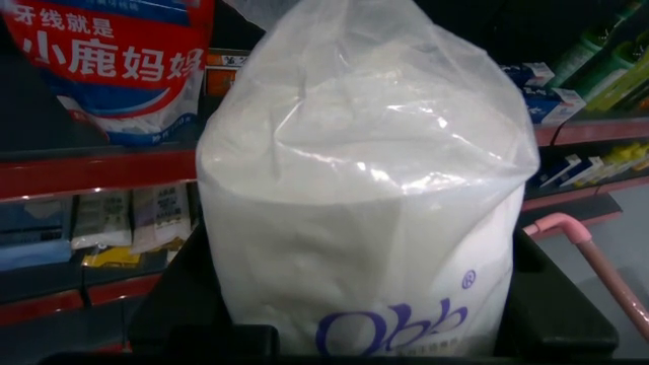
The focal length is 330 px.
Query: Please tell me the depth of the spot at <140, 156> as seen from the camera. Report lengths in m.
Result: It's 0.354 m away.
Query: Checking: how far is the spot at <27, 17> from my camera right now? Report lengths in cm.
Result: 25.5 cm, roughly.
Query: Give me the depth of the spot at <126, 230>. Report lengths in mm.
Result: I'd estimate 674 mm.
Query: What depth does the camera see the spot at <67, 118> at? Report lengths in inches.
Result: The spot at <67, 118> sits about 14.0 in away.
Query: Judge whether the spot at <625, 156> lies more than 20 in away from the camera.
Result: Yes
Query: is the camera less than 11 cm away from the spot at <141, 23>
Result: No
